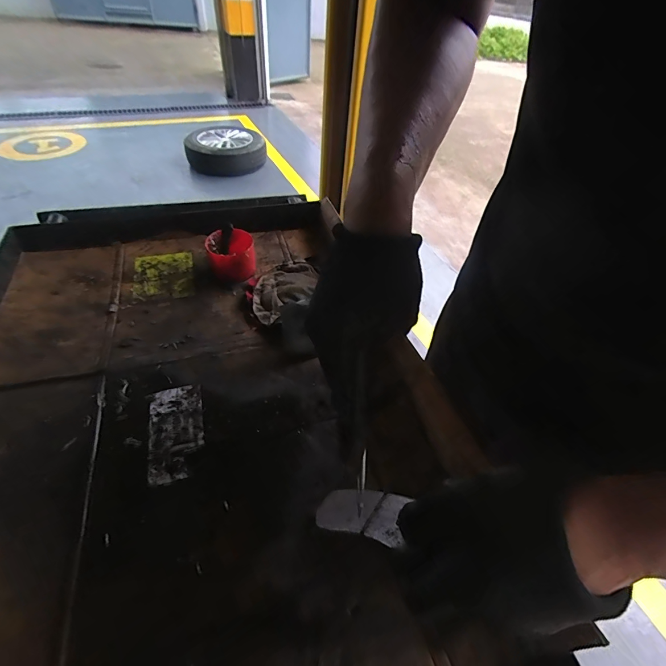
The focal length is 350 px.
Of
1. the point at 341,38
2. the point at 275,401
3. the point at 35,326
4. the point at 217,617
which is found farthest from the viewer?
the point at 341,38

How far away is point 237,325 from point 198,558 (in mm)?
252

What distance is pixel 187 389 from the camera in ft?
1.232

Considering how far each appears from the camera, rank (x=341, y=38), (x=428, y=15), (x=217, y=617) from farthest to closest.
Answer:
1. (x=341, y=38)
2. (x=428, y=15)
3. (x=217, y=617)

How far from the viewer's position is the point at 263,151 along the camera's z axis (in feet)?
8.429

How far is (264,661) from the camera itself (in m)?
0.238

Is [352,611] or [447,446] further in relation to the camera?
[447,446]

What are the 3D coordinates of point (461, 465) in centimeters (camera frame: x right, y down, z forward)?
(11.0, 11.4, 29.9)

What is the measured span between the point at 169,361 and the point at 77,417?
9.9 centimetres

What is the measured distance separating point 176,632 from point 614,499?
29.3 cm

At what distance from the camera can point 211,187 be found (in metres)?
2.540

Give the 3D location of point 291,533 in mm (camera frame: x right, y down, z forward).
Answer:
(-34, 165, 287)

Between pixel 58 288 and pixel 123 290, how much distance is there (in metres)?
0.084

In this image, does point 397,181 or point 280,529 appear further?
point 280,529

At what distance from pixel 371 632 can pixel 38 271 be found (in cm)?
58.1

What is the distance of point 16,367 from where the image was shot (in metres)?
0.372

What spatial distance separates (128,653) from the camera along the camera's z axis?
0.760ft

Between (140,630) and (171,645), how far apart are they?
0.024 metres

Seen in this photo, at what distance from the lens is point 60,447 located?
32.4 cm

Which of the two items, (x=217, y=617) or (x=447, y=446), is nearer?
(x=217, y=617)

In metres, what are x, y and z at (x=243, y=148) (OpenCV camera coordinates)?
(-0.633, -1.300, 2.461)

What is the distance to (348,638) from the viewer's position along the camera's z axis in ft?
0.808

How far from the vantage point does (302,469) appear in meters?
0.323
